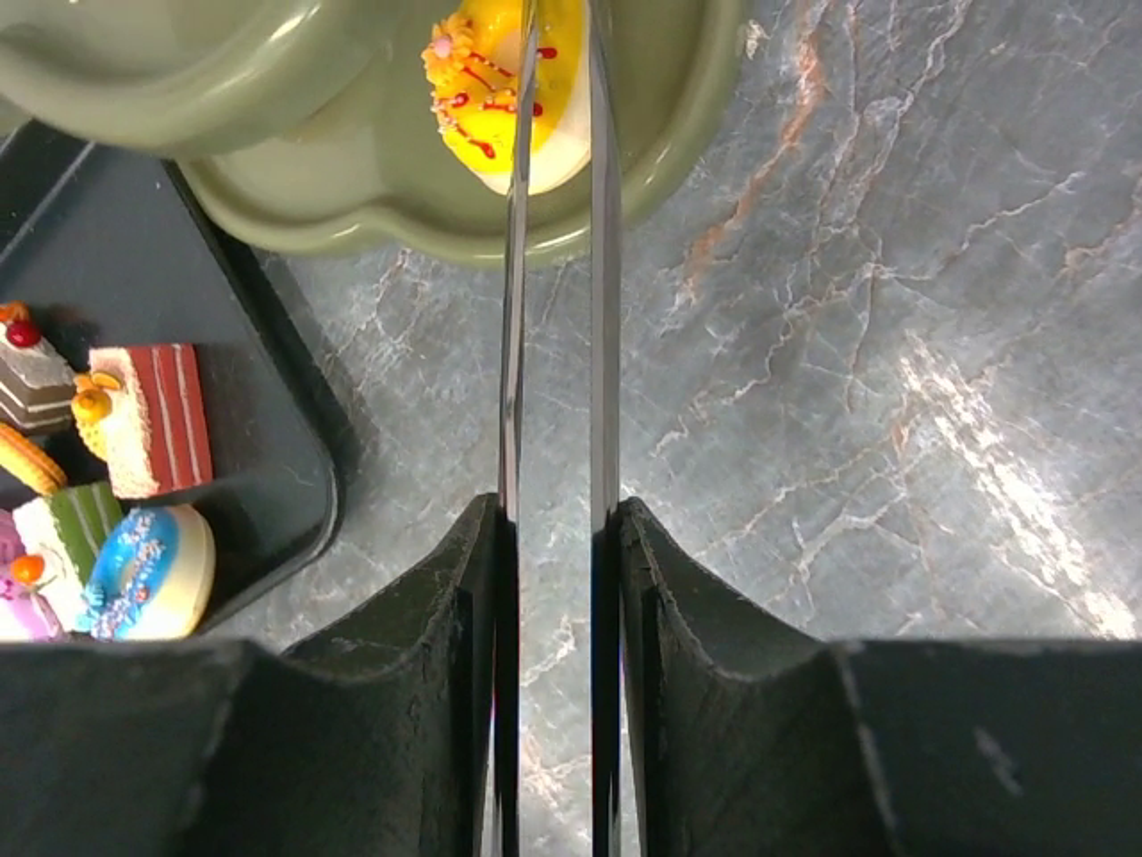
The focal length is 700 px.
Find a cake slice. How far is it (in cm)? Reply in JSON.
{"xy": [148, 415], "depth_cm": 30.1}
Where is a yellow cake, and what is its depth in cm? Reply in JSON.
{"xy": [470, 58], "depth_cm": 19.6}
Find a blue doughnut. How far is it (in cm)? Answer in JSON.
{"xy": [136, 557], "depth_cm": 30.0}
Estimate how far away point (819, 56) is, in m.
0.215
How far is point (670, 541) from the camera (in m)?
0.117
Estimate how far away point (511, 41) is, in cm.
19.7
